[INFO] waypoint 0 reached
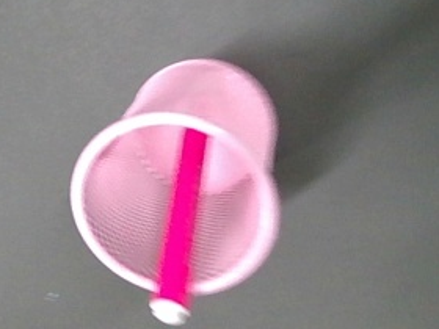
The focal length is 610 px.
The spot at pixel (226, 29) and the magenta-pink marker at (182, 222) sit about 10.9 centimetres from each other.
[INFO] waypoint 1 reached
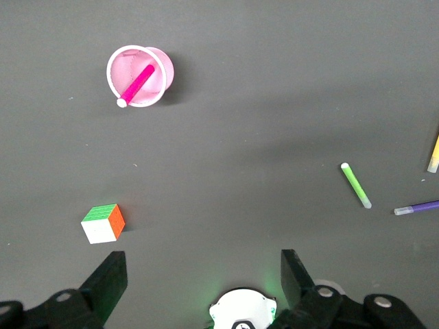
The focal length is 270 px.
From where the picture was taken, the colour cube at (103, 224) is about 56.9 centimetres away.
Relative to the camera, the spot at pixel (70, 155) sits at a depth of 56.2 centimetres.
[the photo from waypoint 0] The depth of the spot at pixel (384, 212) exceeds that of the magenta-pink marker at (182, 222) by 7.9 centimetres.
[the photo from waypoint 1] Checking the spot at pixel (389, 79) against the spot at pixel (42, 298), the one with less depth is the spot at pixel (389, 79).
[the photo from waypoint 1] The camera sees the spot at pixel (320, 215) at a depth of 62.3 centimetres.
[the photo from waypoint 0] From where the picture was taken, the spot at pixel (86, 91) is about 34.5 centimetres away.
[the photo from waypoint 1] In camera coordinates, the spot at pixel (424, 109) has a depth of 51.8 centimetres.
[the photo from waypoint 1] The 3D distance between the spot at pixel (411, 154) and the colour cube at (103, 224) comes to 67.3 centimetres.
